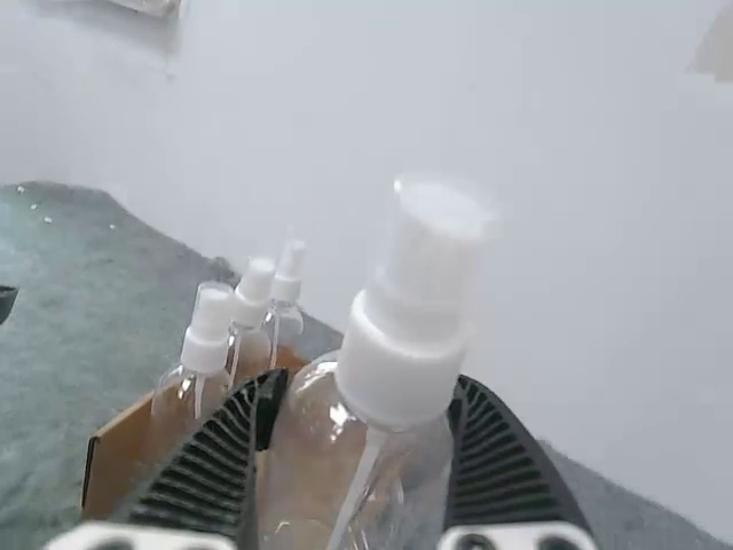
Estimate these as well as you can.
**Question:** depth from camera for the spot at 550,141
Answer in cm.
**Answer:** It's 47.2 centimeters away.

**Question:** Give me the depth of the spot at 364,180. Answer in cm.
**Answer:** The spot at 364,180 sits about 55.8 centimeters away.

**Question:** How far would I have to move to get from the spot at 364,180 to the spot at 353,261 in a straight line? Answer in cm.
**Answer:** It's about 9.4 centimeters.

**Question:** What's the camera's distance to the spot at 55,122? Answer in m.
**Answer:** I'd estimate 0.763 meters.

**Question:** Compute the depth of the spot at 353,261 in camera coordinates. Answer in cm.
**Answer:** 59.2 centimeters or so.

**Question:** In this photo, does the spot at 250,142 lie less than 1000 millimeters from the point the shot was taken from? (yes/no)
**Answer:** yes

